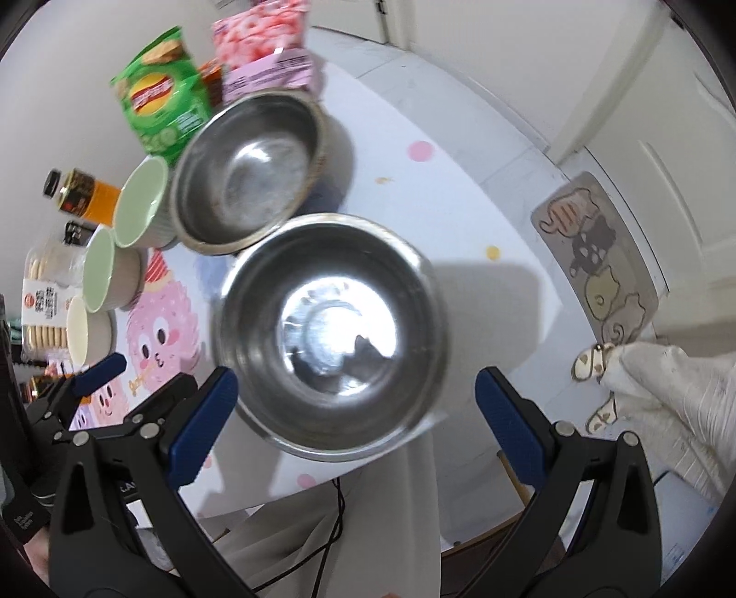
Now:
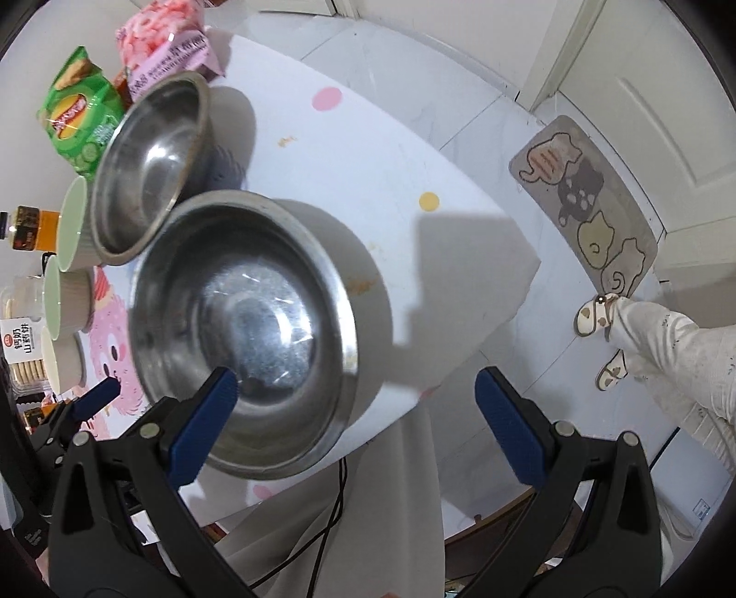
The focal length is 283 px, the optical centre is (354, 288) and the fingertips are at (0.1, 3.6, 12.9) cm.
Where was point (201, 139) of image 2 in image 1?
[322, 163]
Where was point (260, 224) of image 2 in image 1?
[375, 250]
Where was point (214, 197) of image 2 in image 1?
[338, 218]
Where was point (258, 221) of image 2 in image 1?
[375, 247]
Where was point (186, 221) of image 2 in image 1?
[301, 232]
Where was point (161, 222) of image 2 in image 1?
[276, 227]
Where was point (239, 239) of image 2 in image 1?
[342, 257]
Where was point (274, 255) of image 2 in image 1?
[373, 277]
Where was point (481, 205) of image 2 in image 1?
[529, 260]
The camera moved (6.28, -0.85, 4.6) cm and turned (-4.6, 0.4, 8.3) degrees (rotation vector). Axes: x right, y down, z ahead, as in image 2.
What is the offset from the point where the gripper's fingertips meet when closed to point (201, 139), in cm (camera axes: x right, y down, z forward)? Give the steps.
Match in image 1: (322, 163)
Lens distortion: too large to triangulate
Depth by eye ≈ 15.2 cm
Right of the camera ≈ -10.4 cm
Down from the camera ≈ -10.1 cm
Offset = (right, down, depth) - fingertips = (-10.4, -10.1, 15.2) - (0.1, 3.6, 12.9) = (-10.5, -13.7, 2.3) cm
Between the fingers? no
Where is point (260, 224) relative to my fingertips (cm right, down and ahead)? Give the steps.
Match in image 1: (375, 250)
Lens distortion: small
Corrected for the turn = (375, 250) rotated by (4.6, -0.4, -8.3) degrees = (366, 224)
Disparity in x = 366 - 260 = 106 px
Pixels from centre = 366 - 354 = 12 px
Depth = (focal length · move right - pixels from centre · move ahead) / disparity = (283 · 6.28 - 12 · 4.6) / 106 = (1777.24 - 55.2) / 106 = 1722.04 / 106 = 16.2 cm
Right of the camera ≈ -5.7 cm
Down from the camera ≈ -3.8 cm
Offset = (right, down, depth) - fingertips = (-5.7, -3.8, 16.2) - (0.1, 3.6, 12.9) = (-5.8, -7.4, 3.3) cm
Between the fingers? no
